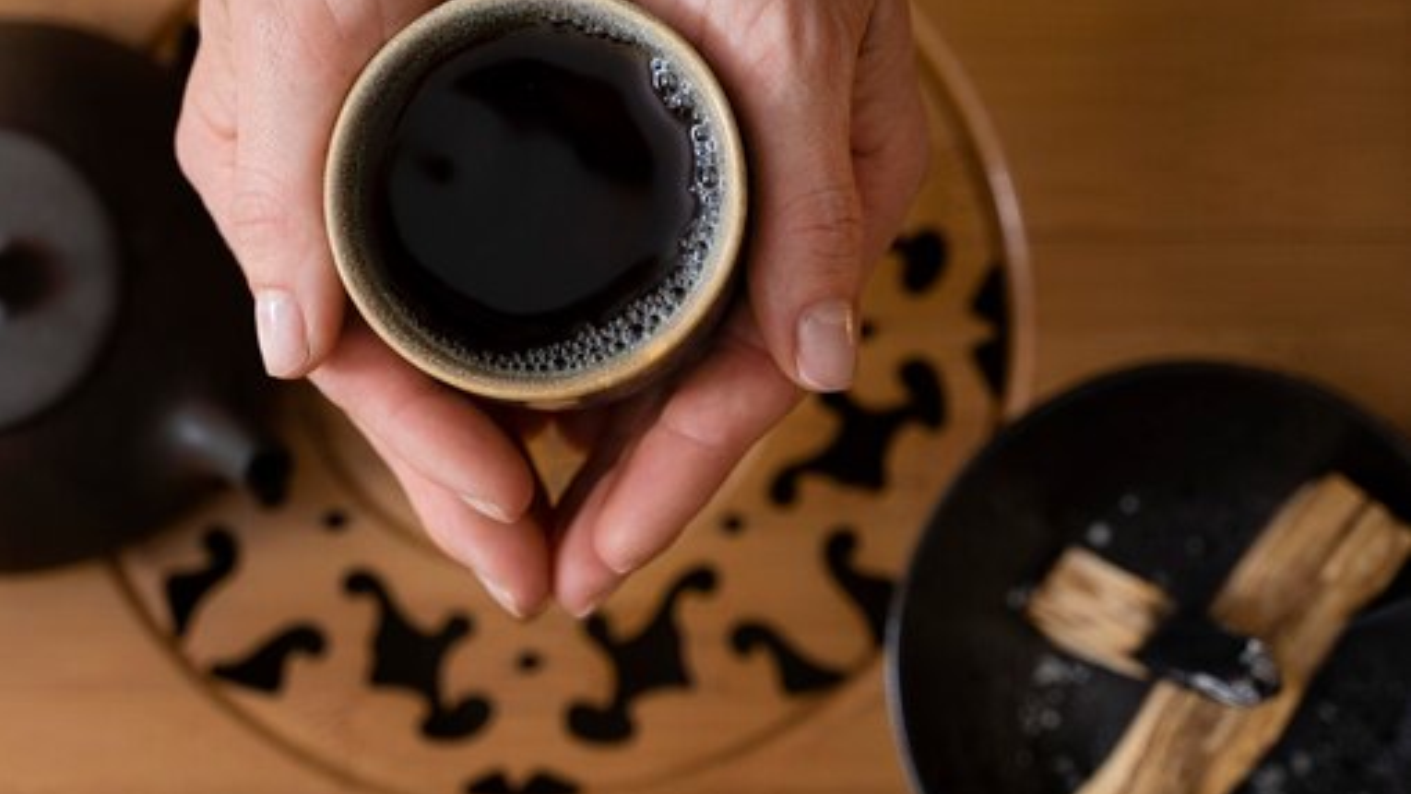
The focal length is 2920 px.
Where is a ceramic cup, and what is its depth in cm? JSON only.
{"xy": [540, 197], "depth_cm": 58.9}
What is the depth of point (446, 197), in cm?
58.3
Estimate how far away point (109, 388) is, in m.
0.66
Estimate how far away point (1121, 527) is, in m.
0.69
